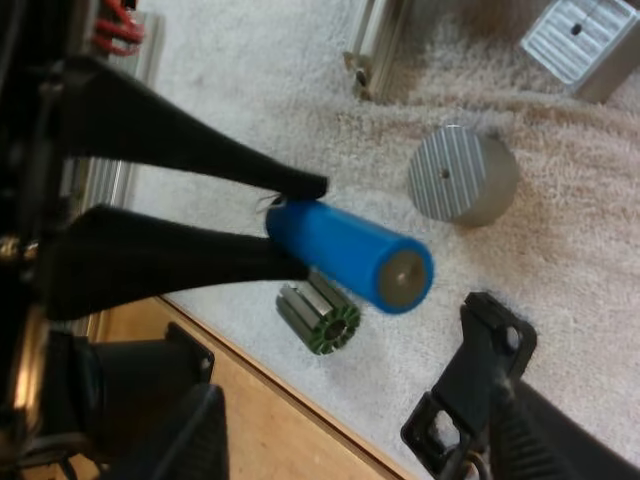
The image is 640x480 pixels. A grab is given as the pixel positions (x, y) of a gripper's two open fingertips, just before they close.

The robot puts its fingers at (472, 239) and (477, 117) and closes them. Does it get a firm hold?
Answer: Yes

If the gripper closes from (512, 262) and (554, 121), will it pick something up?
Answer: No

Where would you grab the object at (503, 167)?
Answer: [[451, 241], [487, 112]]

